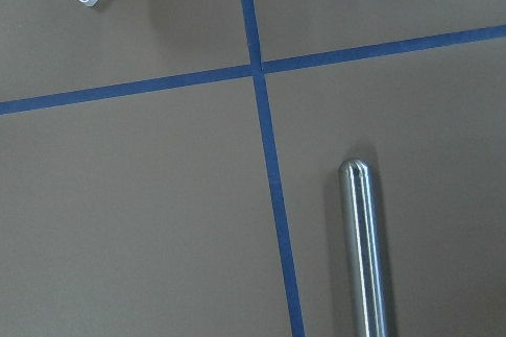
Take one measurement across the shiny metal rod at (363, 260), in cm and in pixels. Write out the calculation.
Physical size ≈ 2.5 cm
Endpoints: (348, 262), (381, 259)
Apparent size = sqrt((381 - 348)^2 + (262 - 259)^2) = 33 px
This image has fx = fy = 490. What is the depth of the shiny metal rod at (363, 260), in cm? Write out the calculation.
Distance from the camera = focal length * physical size / apparent size = 490 * 2.5 / 33 = 37.1 cm
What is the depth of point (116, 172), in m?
0.395
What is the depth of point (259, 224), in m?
0.390
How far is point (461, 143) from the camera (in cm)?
38.6
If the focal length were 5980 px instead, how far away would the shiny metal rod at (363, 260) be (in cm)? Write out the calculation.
Distance from the camera = focal length * physical size / apparent size = 5980 * 2.5 / 33 = 453.0 cm
